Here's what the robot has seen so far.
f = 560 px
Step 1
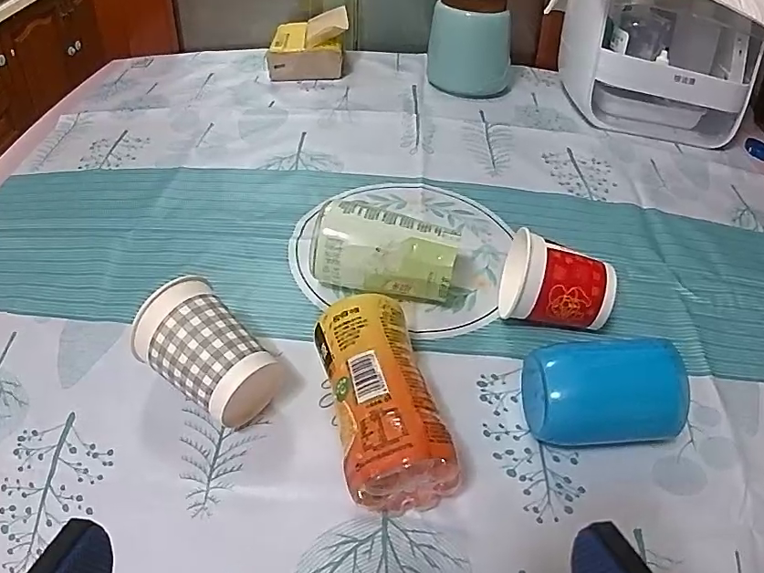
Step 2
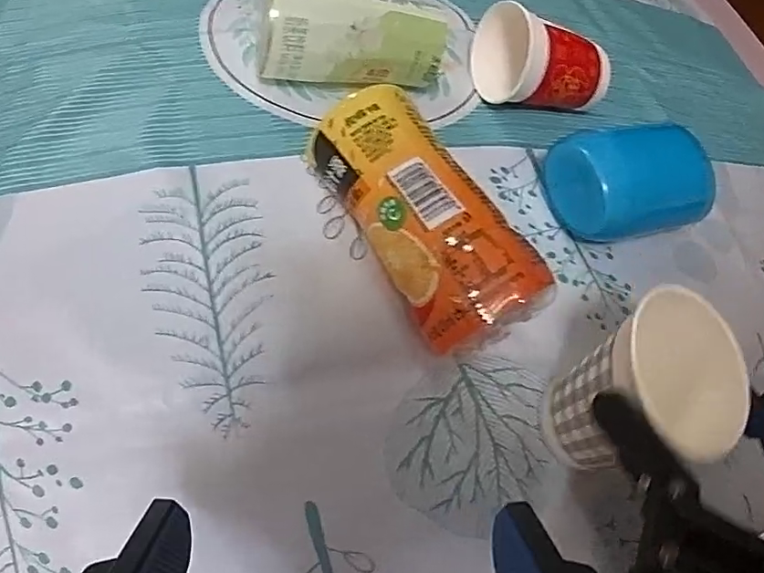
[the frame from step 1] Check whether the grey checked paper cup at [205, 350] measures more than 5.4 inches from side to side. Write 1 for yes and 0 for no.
0
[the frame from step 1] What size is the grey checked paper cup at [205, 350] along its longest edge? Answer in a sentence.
Measured end to end, the grey checked paper cup at [205, 350] is approximately 4.2 inches.
